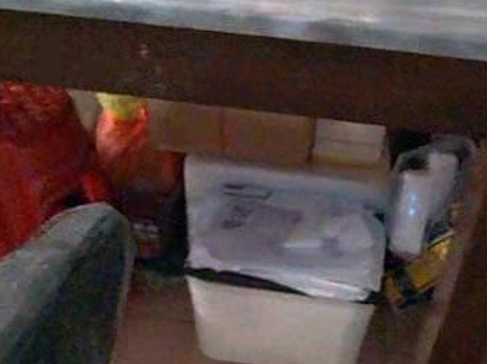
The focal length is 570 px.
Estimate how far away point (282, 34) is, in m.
0.430
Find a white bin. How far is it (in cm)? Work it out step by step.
Position in the image: (258, 327)
Edge pixels: (194, 316), (361, 342)
Size in pixels = sqrt((361 - 194)^2 + (342 - 316)^2) = 169 px
Actual size: about 28.8 cm
Depth = focal length * actual size / size in pixels = 570 * 28.8 / 169 = 97.1 cm
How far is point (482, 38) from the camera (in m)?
0.420
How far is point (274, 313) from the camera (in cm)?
92.2
